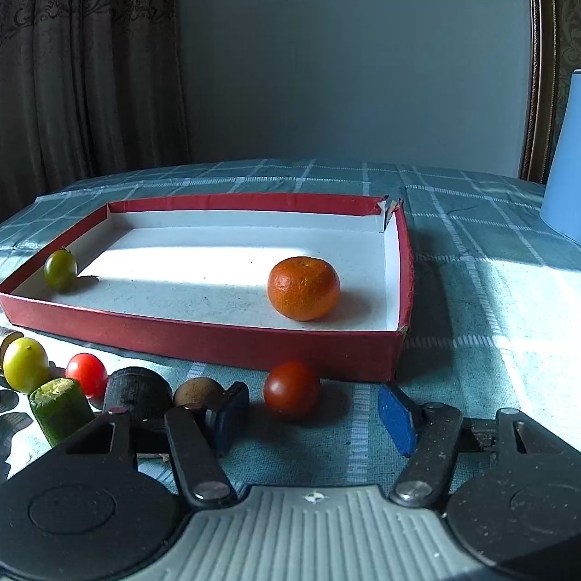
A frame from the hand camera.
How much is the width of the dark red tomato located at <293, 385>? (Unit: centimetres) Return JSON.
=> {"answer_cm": 2.6}
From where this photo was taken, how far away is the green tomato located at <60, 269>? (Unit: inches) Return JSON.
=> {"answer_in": 9.3}
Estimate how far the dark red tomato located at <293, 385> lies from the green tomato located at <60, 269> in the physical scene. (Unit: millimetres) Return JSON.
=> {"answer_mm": 237}
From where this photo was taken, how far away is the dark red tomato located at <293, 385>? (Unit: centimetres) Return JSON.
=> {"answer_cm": 15.1}
